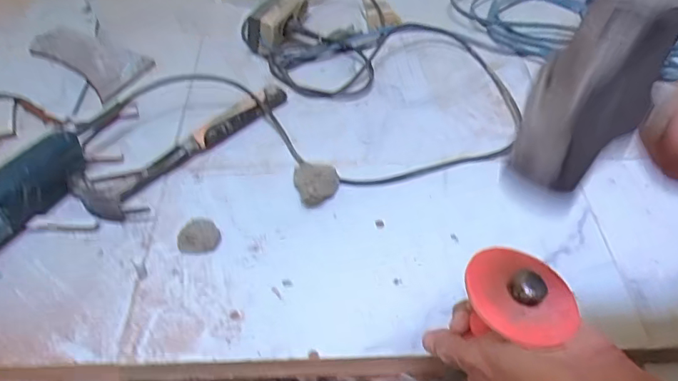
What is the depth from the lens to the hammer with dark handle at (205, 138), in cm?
64.8
